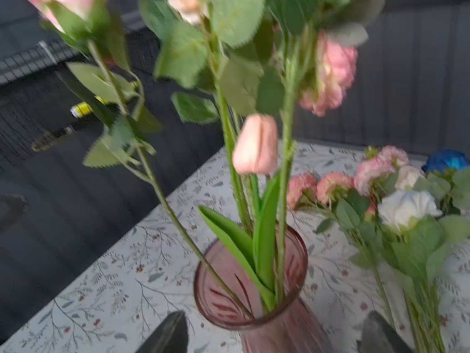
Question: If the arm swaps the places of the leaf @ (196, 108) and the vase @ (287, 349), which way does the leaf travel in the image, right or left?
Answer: right

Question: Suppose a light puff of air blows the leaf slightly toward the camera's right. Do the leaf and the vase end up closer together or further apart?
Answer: closer together

